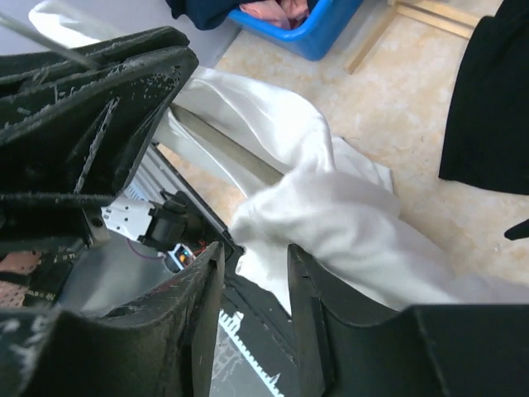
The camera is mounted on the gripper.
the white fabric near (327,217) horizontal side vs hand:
Right.
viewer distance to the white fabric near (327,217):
0.14 m.
